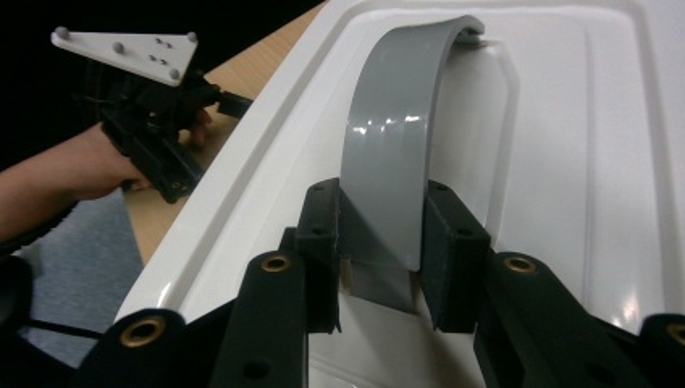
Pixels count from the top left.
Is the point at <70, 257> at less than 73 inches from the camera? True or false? True
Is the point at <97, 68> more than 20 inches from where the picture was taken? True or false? False
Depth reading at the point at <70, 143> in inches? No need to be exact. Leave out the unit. 11
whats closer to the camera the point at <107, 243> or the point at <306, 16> point at <306, 16>
